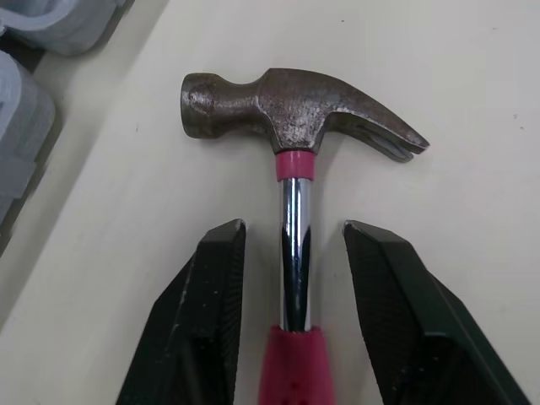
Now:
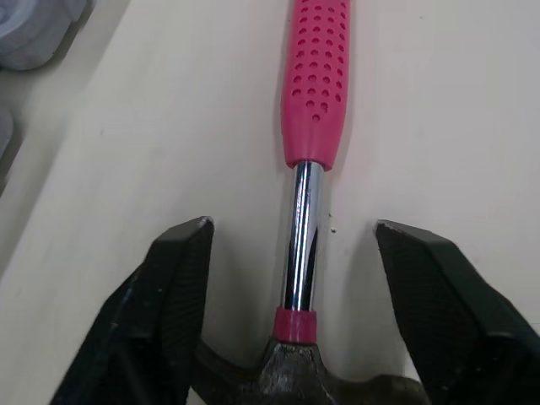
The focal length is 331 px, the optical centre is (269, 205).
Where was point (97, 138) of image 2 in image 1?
[131, 131]
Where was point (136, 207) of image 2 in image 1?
[162, 205]
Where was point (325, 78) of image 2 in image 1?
moved
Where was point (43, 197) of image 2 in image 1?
[78, 184]
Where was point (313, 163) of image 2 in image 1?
moved
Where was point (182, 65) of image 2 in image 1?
[221, 62]
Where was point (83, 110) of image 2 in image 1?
[121, 101]
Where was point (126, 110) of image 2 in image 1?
[162, 105]
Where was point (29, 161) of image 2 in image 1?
[67, 148]
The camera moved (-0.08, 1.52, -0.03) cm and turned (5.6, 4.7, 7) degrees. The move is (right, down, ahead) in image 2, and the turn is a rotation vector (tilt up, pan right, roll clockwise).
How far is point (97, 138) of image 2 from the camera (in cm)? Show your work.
In image 1: (131, 131)
Lens distortion: small
Without the rotation = (131, 131) rotated by (-5.6, -4.7, -7) degrees = (94, 181)
Parallax in y = 181 - 138 = 43 px
Pixels from centre = 181 - 205 = -24 px
Depth = (focal length * move down - pixels from centre * move ahead) / parallax = (331 * 1.52 - (-24) * (-0.03)) / 43 = (503.12 - 0.72) / 43 = 502.4 / 43 = 11.7 cm
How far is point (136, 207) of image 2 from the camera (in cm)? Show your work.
In image 1: (162, 205)
Lens distortion: small
Without the rotation = (162, 205) rotated by (-5.6, -4.7, -7) degrees = (133, 253)
Parallax in y = 253 - 207 = 46 px
Pixels from centre = 253 - 205 = 48 px
Depth = (focal length * move down - pixels from centre * move ahead) / parallax = (331 * 1.52 - 48 * (-0.03)) / 46 = (503.12 - (-1.44)) / 46 = 504.56 / 46 = 11.0 cm
